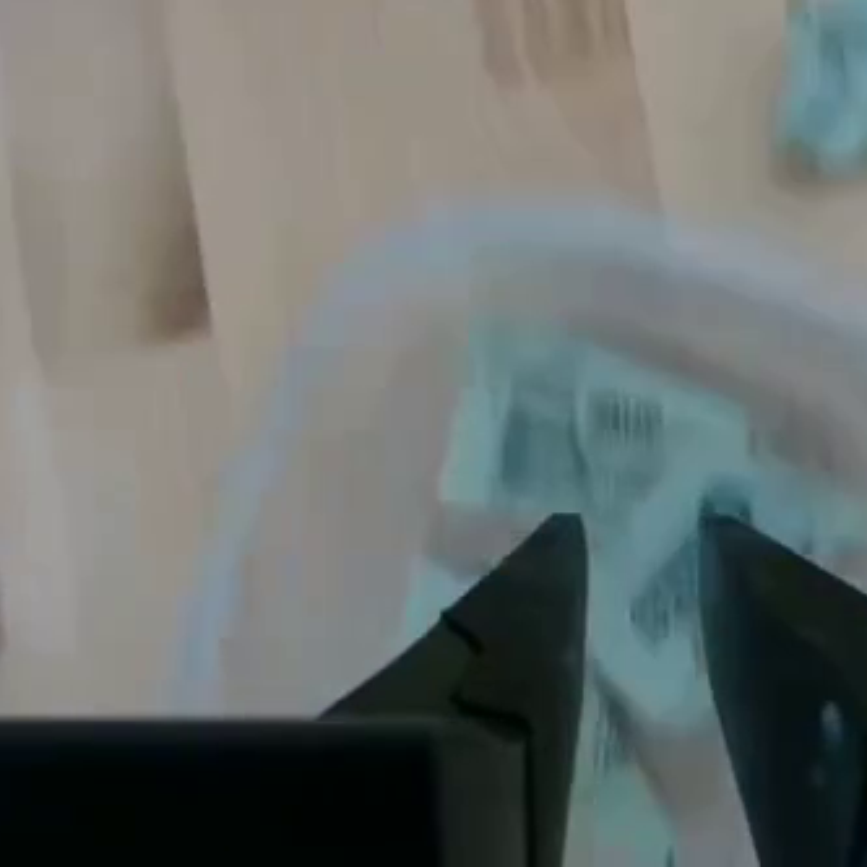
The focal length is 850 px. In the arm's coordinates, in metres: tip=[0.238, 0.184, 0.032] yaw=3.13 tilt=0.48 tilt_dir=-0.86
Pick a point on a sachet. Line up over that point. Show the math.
Sachet: pixel (646, 631)
Spot straight below the gripper: (686, 512)
Offset right in the picture ≈ -0.007 m
Offset up in the picture ≈ -0.021 m
Picture right, in the arm's axes = (cos(yaw), sin(yaw)) = (cos(3.13), sin(3.13)) = (-1.000, 0.012)
Picture up, in the arm's axes = (-sin(yaw), cos(yaw)) = (-0.012, -1.000)
Move = offset right × picture right + offset up × picture up = -0.007 × (-1.000, 0.012) + (-0.021) × (-0.012, -1.000) = (0.007, 0.021) m
Goal = tip + move = (0.238, 0.184) + (0.007, 0.021) = (0.245, 0.205) m
Distance to move = √(0.007² + 0.021²) = 0.022 m
Lined up before the move (within 0.02 m)? 0.022 ≥ 0.02, so no
